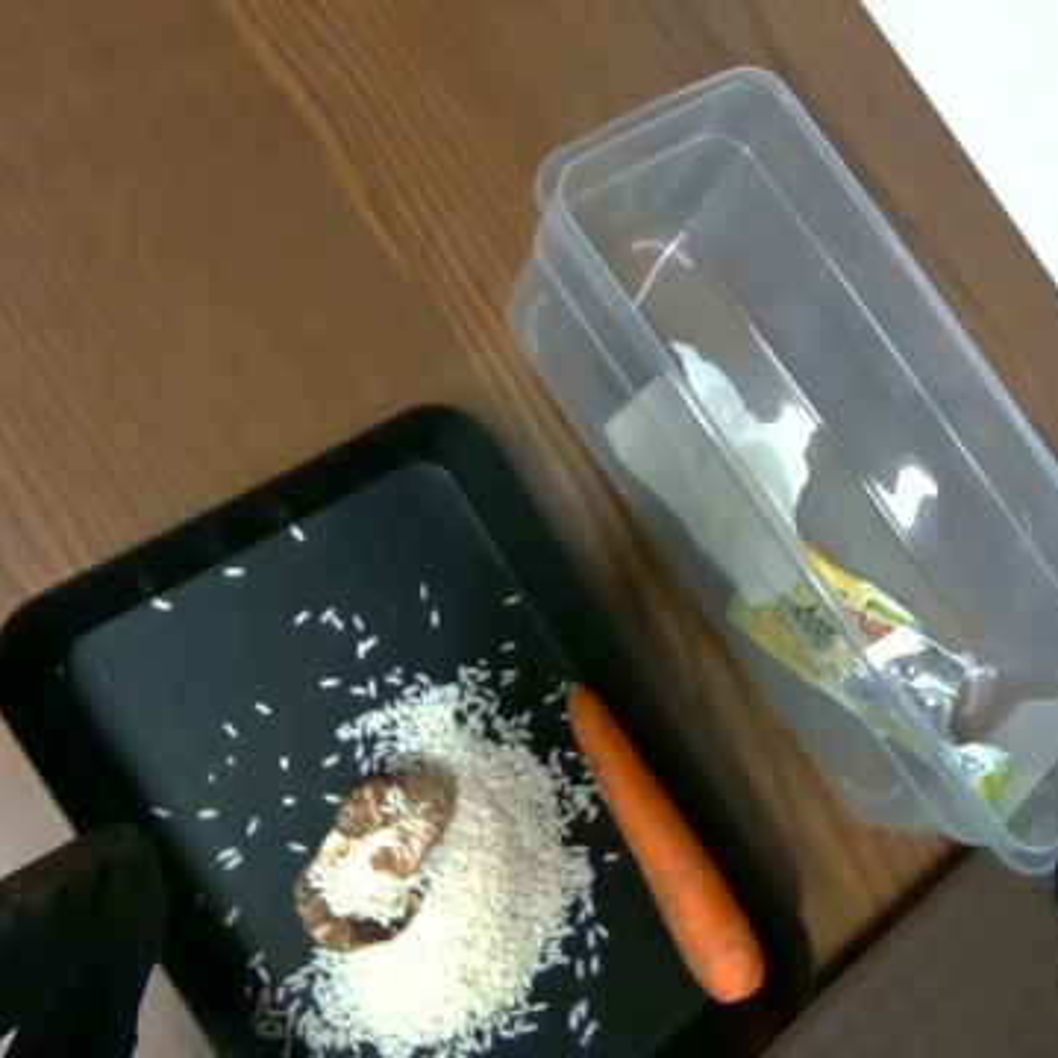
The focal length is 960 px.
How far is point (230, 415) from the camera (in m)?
0.38
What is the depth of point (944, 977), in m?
0.43
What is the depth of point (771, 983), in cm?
39.6
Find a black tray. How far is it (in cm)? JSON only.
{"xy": [121, 674], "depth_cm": 34.0}
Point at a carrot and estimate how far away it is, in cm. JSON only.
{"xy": [703, 915], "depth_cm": 36.7}
